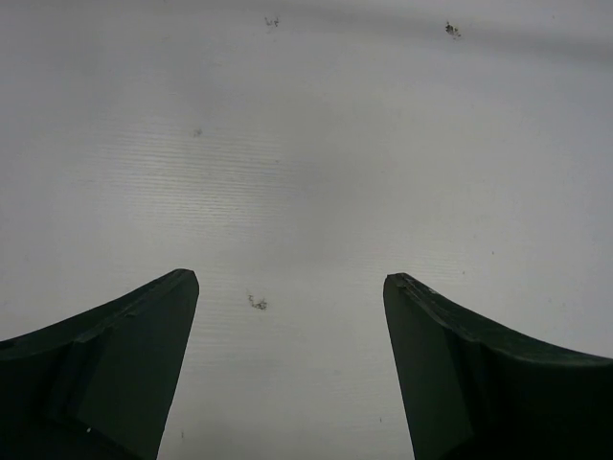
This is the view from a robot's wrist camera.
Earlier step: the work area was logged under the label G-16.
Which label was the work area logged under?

The work area was logged under the label G-16.

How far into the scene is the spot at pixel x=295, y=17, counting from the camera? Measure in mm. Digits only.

361

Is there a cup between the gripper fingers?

No, there is no cup between the fingers.

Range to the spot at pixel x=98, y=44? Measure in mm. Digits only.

324

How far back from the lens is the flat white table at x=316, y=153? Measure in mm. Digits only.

344

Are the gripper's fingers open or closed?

The gripper's fingers are open, with a gap between them.

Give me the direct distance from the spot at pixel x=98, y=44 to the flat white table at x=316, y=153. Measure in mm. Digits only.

214

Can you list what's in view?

Two dark gripper fingers and a pale, flat surface with a few dark marks.

